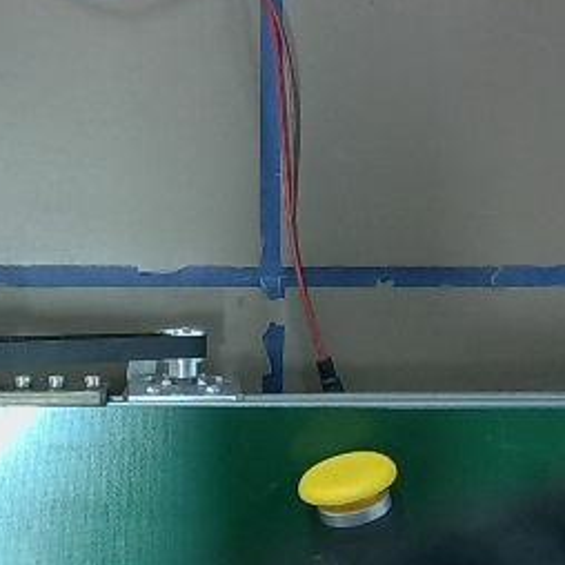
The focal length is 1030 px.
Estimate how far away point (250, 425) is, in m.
0.418
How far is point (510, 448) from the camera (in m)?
0.417
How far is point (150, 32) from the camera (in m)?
0.470
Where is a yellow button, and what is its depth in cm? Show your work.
Pixel: (352, 481)
Edges: (302, 498), (395, 467)
Span in the image = √((395 - 302)² + (498 - 467)²) = 98 px
Actual span ≈ 3.9 cm
Depth = focal length × actual span / span in the image = 1030 × 3.9 / 98 = 41.0 cm
